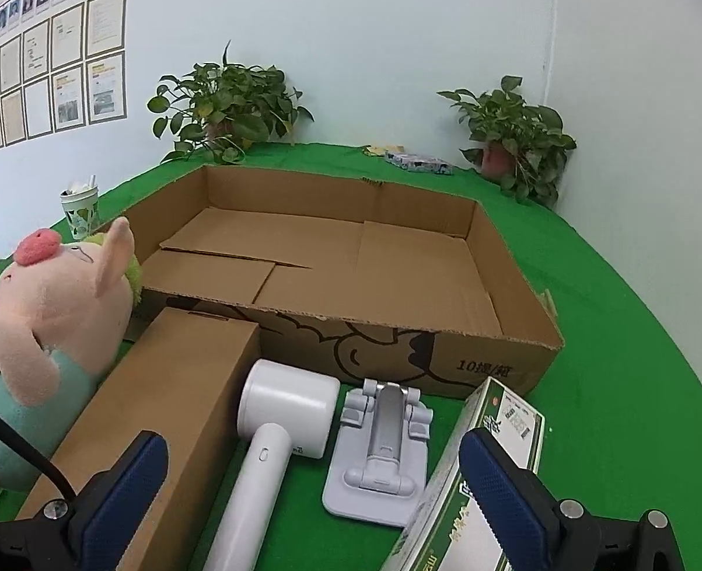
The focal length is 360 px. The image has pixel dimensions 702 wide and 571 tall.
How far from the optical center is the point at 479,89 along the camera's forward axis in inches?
47.41

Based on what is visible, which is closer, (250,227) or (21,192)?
(250,227)

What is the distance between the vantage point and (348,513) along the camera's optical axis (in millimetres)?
187

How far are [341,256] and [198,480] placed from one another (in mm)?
362

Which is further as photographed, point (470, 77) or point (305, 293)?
point (470, 77)

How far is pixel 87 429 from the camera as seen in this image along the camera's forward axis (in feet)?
0.490

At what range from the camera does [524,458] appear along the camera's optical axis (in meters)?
0.219

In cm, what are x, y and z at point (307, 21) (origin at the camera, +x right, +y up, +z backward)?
(-13.5, 107.0, -116.5)

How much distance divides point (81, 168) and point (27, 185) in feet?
2.214

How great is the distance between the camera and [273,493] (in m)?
0.182

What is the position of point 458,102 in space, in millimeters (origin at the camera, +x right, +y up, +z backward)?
(416, 697, -1204)

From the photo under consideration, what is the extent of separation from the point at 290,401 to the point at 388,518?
98mm

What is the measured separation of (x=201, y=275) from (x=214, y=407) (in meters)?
0.257

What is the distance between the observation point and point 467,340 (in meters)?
0.264

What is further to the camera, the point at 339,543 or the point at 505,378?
the point at 505,378

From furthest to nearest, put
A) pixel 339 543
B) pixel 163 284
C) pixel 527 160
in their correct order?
pixel 527 160
pixel 163 284
pixel 339 543

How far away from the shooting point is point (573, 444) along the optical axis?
26.5 centimetres

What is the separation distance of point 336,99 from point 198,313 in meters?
1.323

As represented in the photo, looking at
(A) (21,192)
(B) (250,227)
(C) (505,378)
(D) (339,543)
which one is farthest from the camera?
(A) (21,192)

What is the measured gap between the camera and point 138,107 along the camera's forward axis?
141.8 cm

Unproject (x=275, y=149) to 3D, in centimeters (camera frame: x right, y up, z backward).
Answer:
(-26.3, 50.3, -123.5)

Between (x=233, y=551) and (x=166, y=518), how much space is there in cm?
4.3

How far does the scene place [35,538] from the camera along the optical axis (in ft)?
0.121
